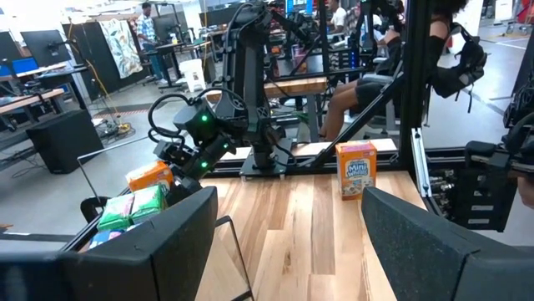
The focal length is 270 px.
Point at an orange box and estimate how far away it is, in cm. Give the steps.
Pixel: (355, 151)
Edge pixels: (338, 171), (375, 169)
Apparent size = √((375 − 338)² + (171 − 169)²) = 37 px
Physical size ≈ 7.7 cm
Distance from the camera = focal length × physical size / apparent size = 270 × 7.7 / 37 = 56.2 cm
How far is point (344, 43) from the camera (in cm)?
218.8
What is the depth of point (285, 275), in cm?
45.4
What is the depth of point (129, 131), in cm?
409.7
